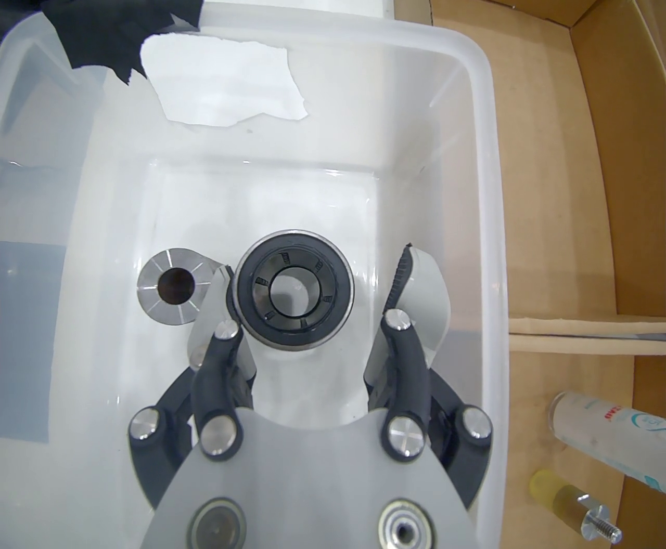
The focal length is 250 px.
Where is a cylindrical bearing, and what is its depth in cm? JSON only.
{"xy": [292, 283], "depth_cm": 17.5}
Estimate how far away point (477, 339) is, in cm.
8.6
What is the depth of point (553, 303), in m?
0.188
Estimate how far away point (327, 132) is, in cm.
15.1
